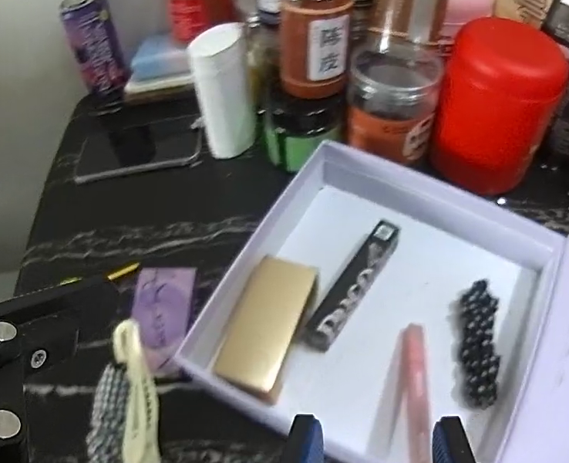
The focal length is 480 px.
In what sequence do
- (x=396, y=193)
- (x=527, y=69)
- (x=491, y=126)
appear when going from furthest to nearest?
(x=396, y=193), (x=491, y=126), (x=527, y=69)

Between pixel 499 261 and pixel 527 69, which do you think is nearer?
pixel 527 69

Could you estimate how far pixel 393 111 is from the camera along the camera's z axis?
1.260 ft

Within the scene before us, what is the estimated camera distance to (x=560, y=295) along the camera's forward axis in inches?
11.59

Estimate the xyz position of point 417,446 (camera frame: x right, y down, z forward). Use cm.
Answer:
(7.6, 12.6, 25.0)

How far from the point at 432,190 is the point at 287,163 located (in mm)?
142

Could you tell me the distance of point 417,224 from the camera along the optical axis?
1.349 ft

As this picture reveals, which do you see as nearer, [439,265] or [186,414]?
[186,414]

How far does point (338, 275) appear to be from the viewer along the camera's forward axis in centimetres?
38.8

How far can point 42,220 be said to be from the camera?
463 millimetres

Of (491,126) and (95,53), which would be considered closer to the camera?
(491,126)

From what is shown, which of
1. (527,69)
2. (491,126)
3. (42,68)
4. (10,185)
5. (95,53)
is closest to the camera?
(527,69)

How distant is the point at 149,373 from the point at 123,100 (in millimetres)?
349

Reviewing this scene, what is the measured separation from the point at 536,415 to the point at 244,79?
0.36 metres

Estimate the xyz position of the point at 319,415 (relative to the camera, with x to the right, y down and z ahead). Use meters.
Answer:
(0.023, 0.132, 0.324)

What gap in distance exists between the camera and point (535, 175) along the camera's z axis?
0.44 metres

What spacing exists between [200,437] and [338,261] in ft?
0.60

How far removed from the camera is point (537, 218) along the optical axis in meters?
0.41

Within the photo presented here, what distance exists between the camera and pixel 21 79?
56.4cm

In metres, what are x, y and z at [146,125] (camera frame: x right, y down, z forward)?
(-0.161, -0.123, 0.520)

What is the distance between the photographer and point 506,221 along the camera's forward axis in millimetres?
356

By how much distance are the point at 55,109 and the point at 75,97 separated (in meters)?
0.04

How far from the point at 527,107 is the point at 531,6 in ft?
0.42
